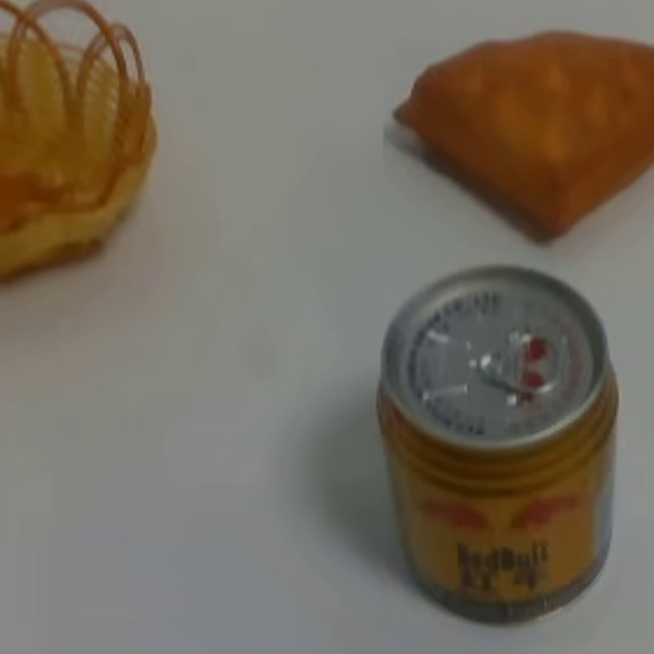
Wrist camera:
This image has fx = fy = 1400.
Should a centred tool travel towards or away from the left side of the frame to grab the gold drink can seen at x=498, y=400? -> Away from
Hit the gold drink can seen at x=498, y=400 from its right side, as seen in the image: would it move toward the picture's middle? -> Yes
